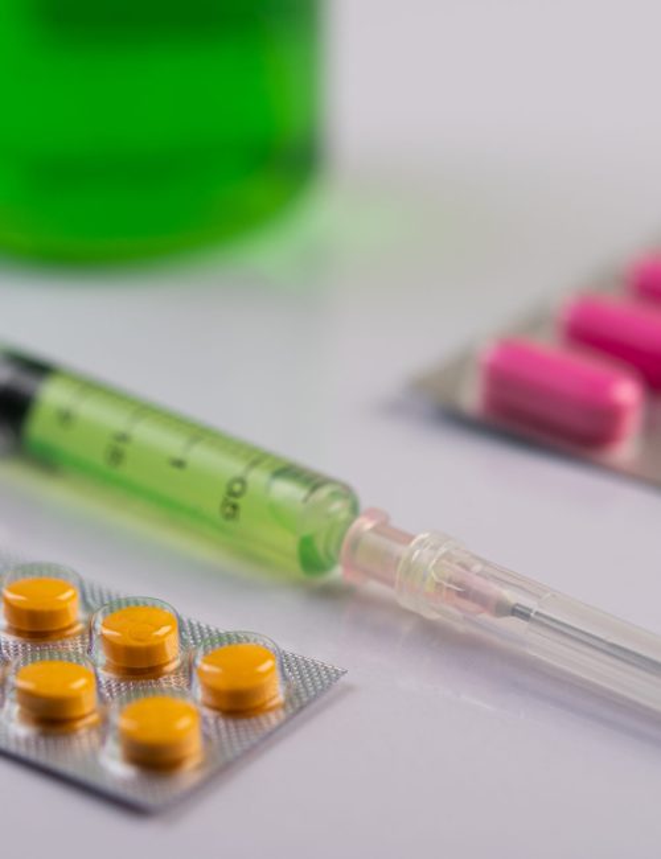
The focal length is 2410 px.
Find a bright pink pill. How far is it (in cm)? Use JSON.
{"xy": [561, 391], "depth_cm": 25.1}
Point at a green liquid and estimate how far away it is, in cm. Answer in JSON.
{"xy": [193, 473], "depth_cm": 23.2}
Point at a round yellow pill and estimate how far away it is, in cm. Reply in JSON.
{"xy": [239, 678], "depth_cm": 20.3}
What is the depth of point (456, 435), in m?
0.26
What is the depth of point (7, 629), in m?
0.21
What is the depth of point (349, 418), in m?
0.26
